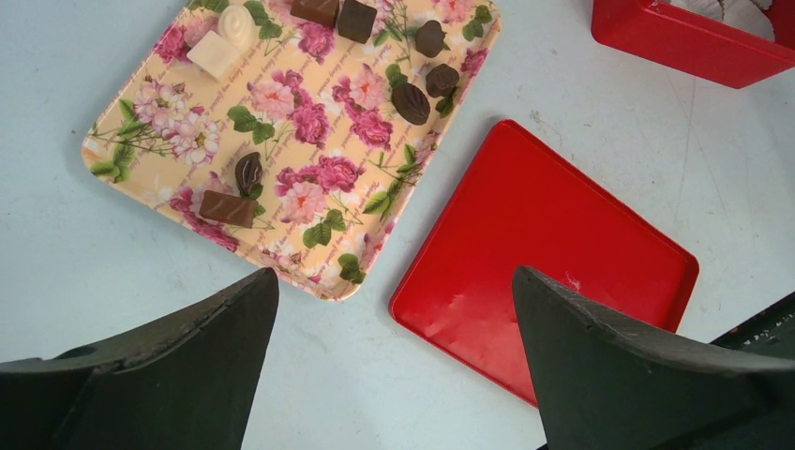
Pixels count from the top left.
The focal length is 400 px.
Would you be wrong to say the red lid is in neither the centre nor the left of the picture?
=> No.
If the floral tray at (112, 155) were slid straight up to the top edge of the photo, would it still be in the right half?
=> No.
